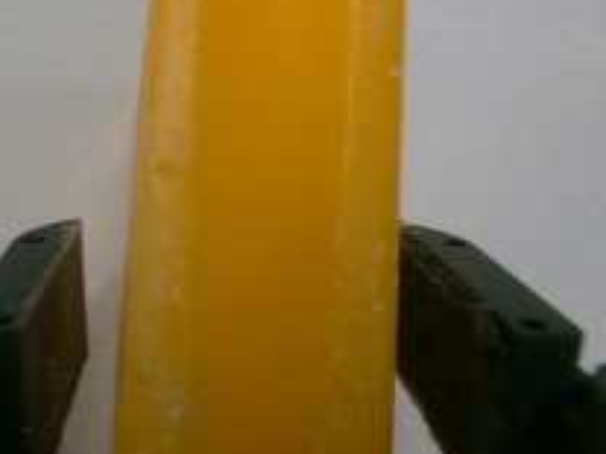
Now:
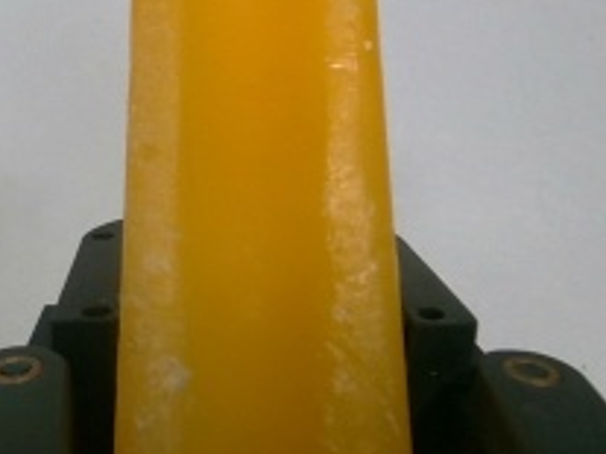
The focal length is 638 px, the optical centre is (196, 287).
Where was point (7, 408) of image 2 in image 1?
on the gripper
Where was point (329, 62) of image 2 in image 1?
moved
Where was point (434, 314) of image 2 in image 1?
on the gripper
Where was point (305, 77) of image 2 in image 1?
moved
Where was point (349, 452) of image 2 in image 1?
moved
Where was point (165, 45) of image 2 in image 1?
moved
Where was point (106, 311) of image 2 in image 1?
on the gripper
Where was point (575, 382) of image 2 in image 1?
on the gripper
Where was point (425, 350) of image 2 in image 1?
on the gripper
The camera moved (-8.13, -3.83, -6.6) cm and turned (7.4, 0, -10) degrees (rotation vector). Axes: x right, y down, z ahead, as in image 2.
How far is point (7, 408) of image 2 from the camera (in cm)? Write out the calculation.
Match in image 1: it moves with the camera, so can't triangulate
Depth by eye ≈ 7.1 cm
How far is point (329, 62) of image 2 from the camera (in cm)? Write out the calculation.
Match in image 1: it moved, so can't triangulate
Depth by eye ≈ 8.3 cm
